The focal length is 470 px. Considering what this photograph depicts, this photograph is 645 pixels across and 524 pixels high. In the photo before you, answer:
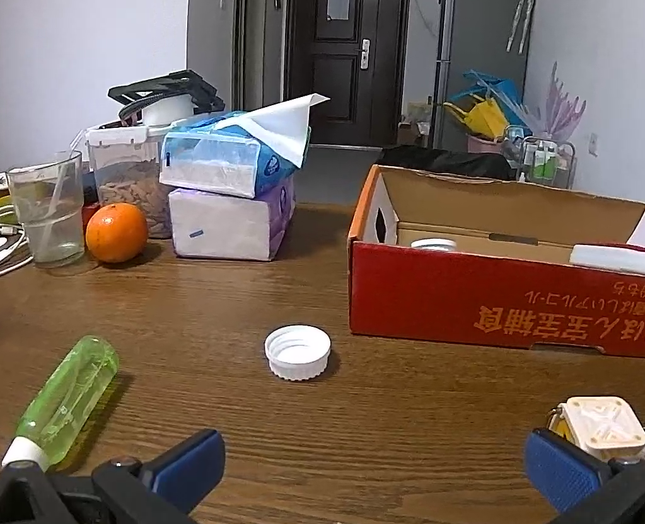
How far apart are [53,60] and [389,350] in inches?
120.95

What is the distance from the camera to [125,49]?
7.840 ft

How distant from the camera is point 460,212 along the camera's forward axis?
0.497 m

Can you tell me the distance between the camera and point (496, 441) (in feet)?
0.749

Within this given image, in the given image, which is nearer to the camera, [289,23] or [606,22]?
[606,22]

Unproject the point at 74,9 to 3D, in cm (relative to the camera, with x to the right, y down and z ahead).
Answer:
(-154.6, -157.5, 229.1)

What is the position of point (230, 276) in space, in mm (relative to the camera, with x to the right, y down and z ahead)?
(-81, 11, 408)

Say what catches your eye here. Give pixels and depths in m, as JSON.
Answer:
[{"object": "worktop", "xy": [378, 413], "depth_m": 0.252}]

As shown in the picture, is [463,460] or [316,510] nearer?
[316,510]

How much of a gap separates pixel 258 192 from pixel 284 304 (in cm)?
10.6

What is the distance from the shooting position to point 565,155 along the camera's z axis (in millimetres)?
1772

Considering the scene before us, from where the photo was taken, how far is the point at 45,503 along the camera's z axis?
69mm

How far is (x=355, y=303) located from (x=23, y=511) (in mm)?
254

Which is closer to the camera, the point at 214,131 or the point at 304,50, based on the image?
the point at 214,131

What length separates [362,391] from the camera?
269 mm

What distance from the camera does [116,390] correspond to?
267 millimetres

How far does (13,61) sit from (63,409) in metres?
3.293

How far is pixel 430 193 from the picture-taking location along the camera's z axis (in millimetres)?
494
